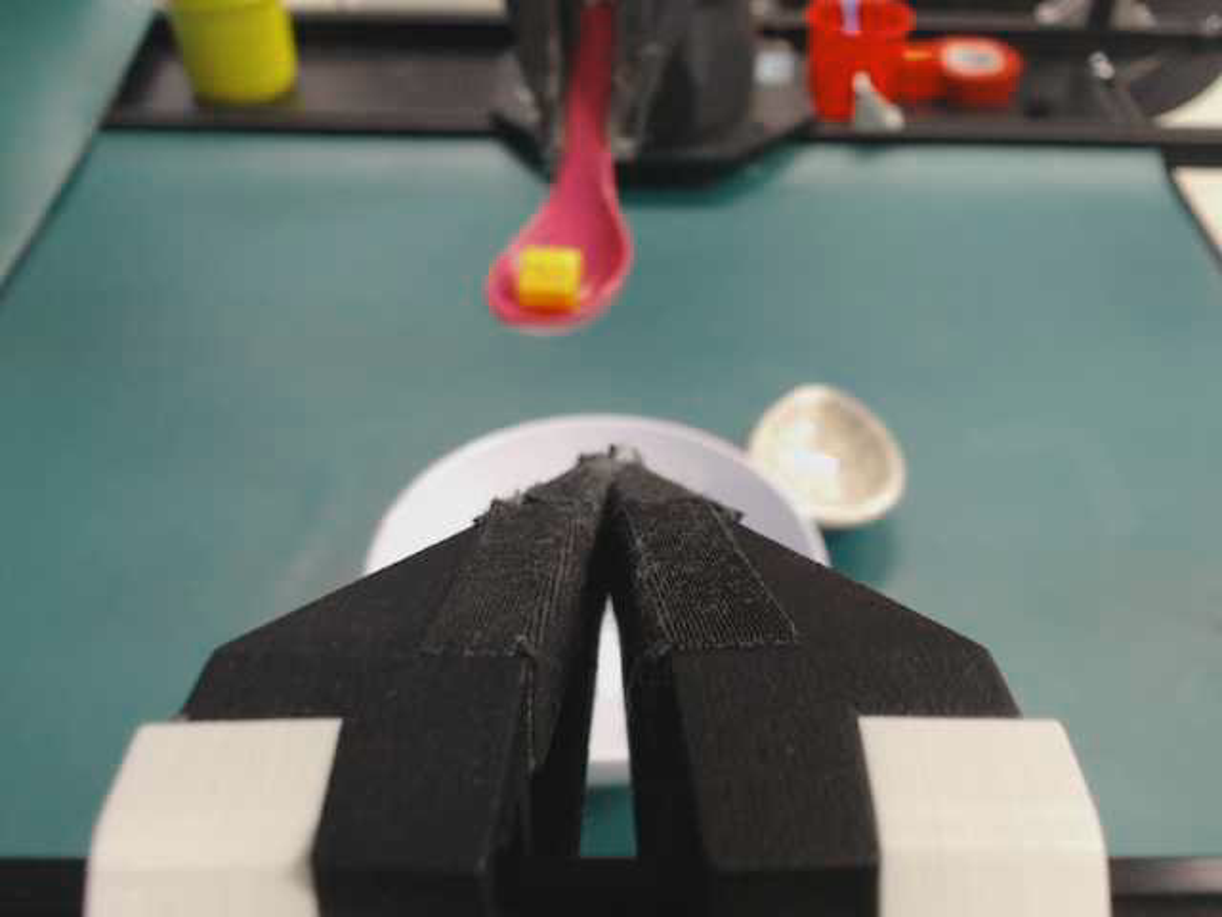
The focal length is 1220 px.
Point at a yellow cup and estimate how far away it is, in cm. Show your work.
Pixel: (233, 48)
Edges: (182, 53), (296, 53)
Size in the image = 296 − 182 = 114 px
True size ≈ 7.5 cm
Distance = focal length × true size ÷ size in the image = 1220 × 7.5 ÷ 114 = 80.3 cm
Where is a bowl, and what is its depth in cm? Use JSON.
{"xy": [449, 501], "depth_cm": 46.7}
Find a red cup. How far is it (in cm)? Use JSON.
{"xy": [856, 56], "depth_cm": 78.8}
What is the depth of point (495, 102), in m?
0.79
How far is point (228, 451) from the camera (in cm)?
54.1
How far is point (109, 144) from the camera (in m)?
0.76
